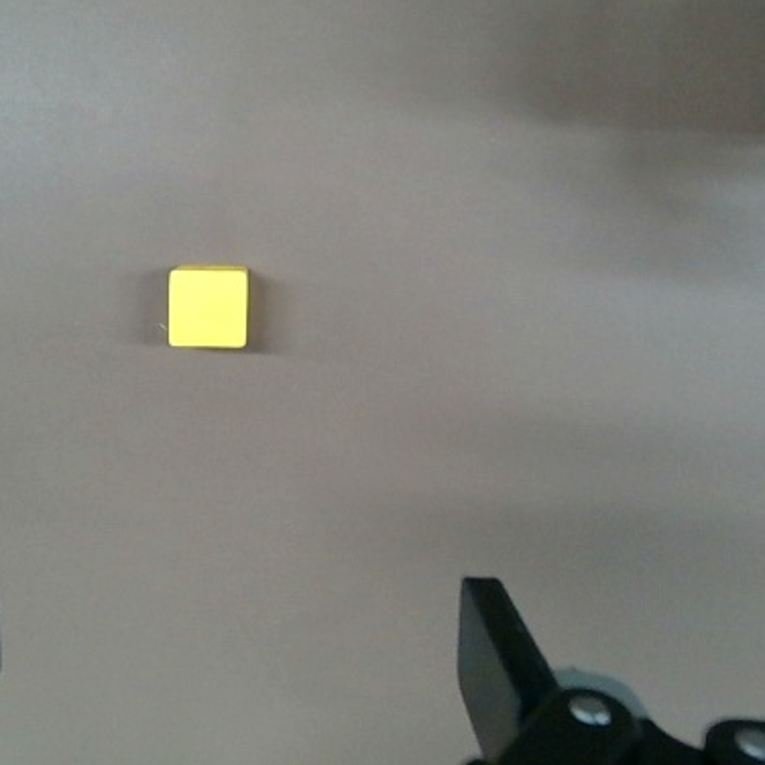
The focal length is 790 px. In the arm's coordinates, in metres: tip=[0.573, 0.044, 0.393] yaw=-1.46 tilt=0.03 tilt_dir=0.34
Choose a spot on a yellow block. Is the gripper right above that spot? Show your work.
Yellow block: pixel (208, 296)
Spot straight below the gripper: (271, 347)
Error right in the picture ≈ -0.039 m
Error up in the picture ≈ 0.042 m
Picture right, in the arm's axes = (cos(yaw), sin(yaw)) = (cos(-1.46), sin(-1.46)) = (0.111, -0.994)
Picture up, in the arm's axes = (-sin(yaw), cos(yaw)) = (0.994, 0.111)
Move = error right × picture right + error up × picture up = -0.039 × (0.111, -0.994) + 0.042 × (0.994, 0.111) = (0.037, 0.043) m
Goal = tip + move = (0.573, 0.044) + (0.037, 0.043) = (0.610, 0.087) m
Length of the move = √(0.037² + 0.043²) = 0.057 m
Lined up (within 0.02 m)? 0.057 ≥ 0.02, so no
